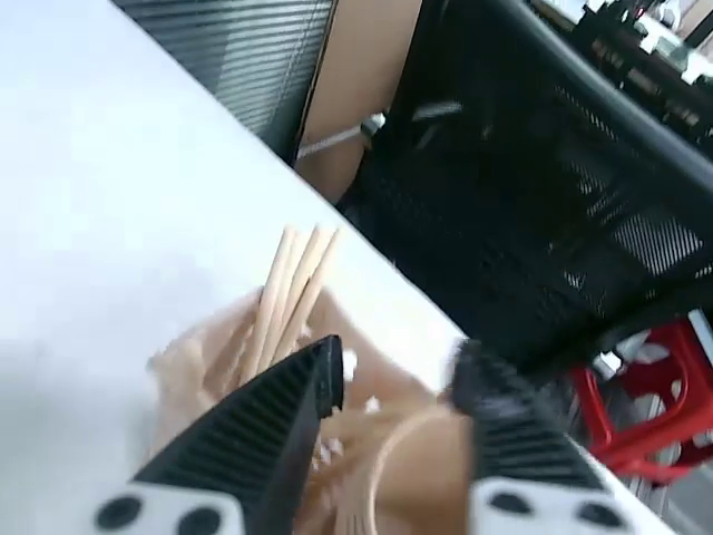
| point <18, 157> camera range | 34.6 centimetres |
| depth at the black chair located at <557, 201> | 55.8 centimetres |
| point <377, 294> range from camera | 40.9 centimetres |
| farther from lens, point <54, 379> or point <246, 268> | point <246, 268> |
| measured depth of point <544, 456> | 8.9 centimetres |
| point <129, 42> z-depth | 46.0 centimetres |
